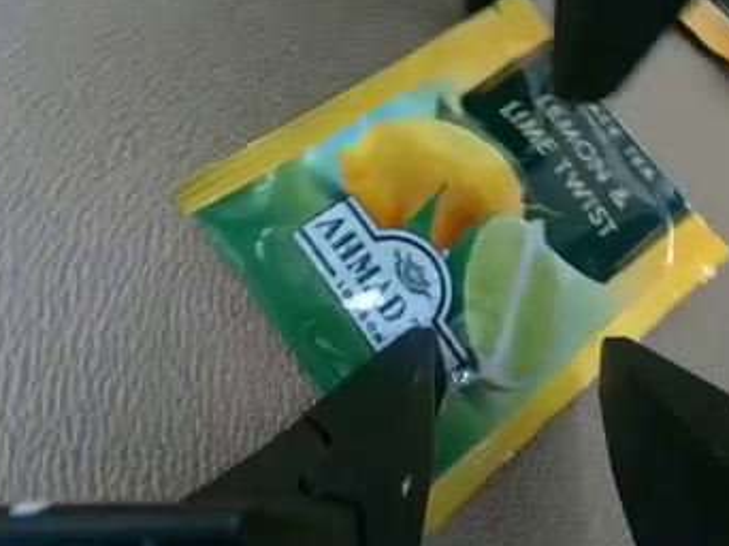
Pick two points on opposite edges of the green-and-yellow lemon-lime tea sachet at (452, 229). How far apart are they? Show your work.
Real size ≈ 5.6 cm
Endpoints: (344, 94), (580, 389)
Size in pixels = √((580 - 344)² + (389 - 94)²) = 378 px
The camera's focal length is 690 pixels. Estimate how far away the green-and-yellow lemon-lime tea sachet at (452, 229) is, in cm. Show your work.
Depth = focal length · real size / size in pixels = 690 · 5.6 / 378 = 10.2 cm
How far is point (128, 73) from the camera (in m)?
0.093
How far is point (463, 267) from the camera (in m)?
0.100
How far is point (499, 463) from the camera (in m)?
0.094
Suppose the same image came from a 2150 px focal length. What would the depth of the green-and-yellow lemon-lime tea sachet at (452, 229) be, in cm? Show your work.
Depth = focal length · real size / size in pixels = 2150 · 5.6 / 378 = 31.9 cm
